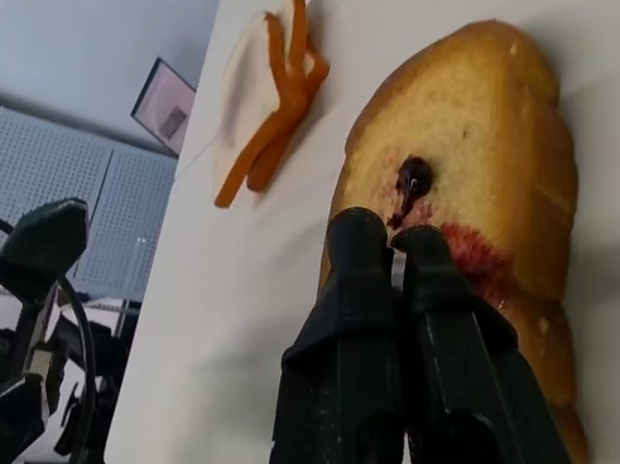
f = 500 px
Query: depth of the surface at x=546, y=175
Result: roughly 13.0 centimeters
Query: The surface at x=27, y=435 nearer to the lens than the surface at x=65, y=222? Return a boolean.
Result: true
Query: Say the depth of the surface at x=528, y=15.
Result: roughly 16.7 centimeters
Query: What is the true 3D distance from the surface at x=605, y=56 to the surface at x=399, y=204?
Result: roughly 7.8 centimeters
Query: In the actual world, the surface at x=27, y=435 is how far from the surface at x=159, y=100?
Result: roughly 109.1 centimeters
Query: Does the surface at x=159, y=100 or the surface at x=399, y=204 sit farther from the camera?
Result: the surface at x=159, y=100
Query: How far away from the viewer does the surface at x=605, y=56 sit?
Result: roughly 13.5 centimeters
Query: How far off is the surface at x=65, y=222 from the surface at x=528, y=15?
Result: roughly 20.0 centimeters
